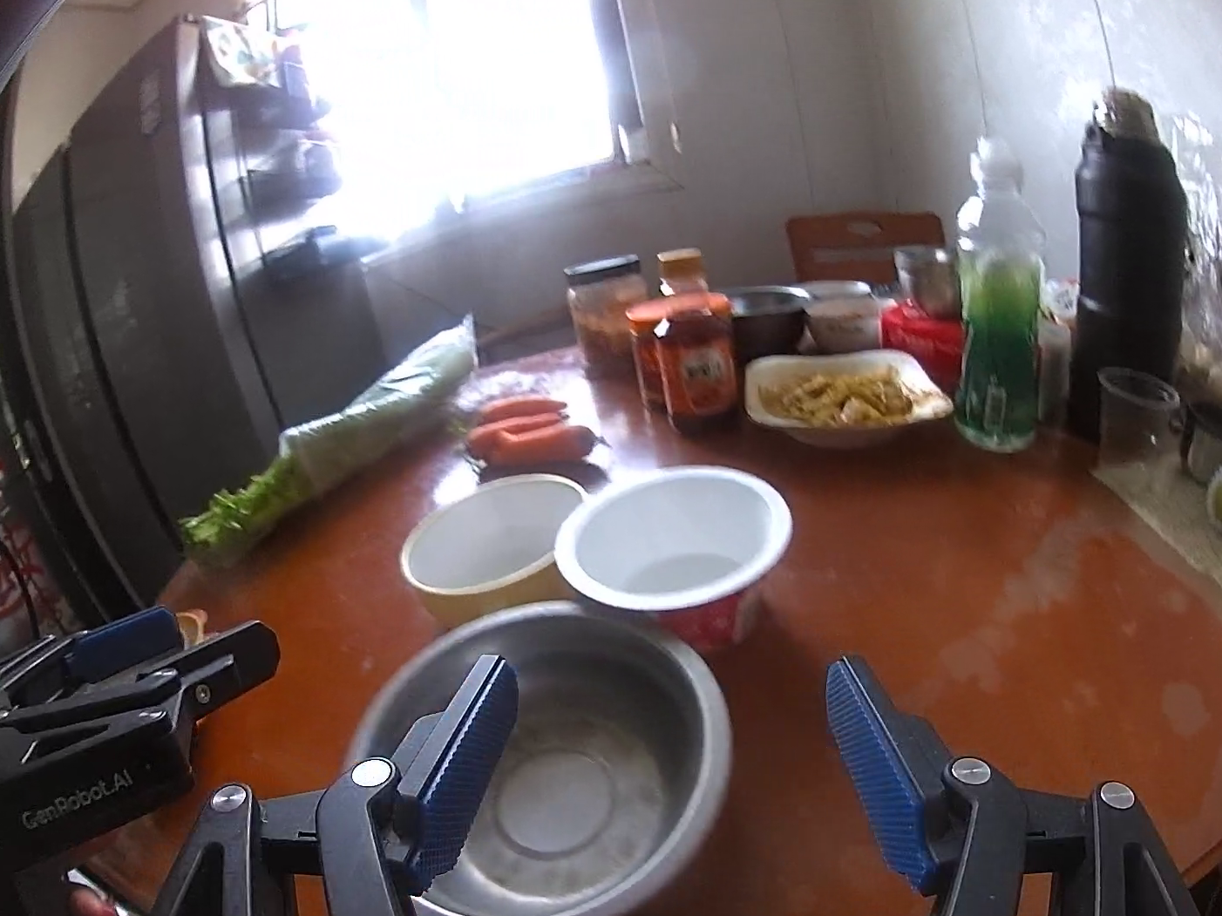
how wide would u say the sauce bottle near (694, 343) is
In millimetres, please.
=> around 62 mm
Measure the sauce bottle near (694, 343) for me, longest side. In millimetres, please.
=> around 105 mm
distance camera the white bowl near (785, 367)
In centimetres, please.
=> around 48.7 cm
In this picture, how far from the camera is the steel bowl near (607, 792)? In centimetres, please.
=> around 19.5 cm
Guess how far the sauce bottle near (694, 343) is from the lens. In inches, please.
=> around 16.2 in
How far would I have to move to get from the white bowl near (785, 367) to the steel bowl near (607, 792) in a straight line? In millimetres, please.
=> around 408 mm
